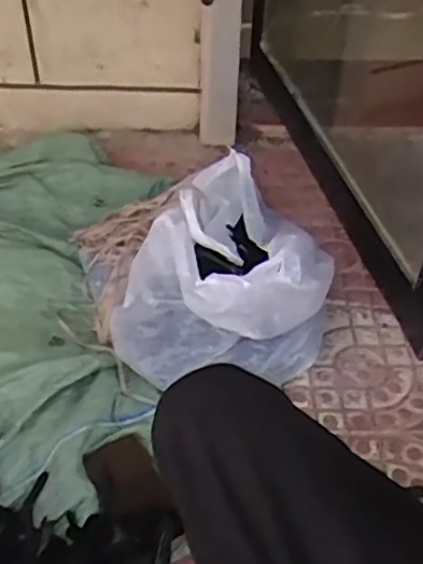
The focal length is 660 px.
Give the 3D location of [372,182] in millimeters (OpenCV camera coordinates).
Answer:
(351, -215, 1433)

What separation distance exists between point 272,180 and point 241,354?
552 millimetres

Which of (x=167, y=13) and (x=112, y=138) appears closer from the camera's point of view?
(x=167, y=13)

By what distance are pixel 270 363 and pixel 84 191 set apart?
0.509 metres

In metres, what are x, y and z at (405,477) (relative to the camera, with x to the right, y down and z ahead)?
(0.272, 0.273, 0.924)

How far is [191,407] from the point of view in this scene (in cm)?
47.9

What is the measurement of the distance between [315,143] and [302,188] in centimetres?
17.7

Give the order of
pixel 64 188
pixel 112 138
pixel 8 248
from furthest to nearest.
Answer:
1. pixel 112 138
2. pixel 64 188
3. pixel 8 248

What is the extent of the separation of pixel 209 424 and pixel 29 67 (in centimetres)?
112.1

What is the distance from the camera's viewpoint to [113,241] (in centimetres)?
109.9

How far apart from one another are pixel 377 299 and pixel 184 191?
1.330 ft

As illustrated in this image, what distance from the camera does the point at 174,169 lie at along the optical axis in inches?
55.01

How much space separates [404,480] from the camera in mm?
917

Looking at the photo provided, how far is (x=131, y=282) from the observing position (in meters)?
1.010

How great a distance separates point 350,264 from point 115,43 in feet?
2.201

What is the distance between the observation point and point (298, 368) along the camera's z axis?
3.406ft

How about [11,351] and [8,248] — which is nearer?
[11,351]

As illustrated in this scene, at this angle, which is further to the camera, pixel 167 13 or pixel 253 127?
pixel 253 127

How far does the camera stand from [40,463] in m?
0.902

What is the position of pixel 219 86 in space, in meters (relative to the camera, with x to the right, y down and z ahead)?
(0.016, -0.406, 1.378)

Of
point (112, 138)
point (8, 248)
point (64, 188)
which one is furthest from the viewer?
point (112, 138)

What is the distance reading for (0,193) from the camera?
1268mm

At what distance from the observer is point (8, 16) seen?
1.304 m
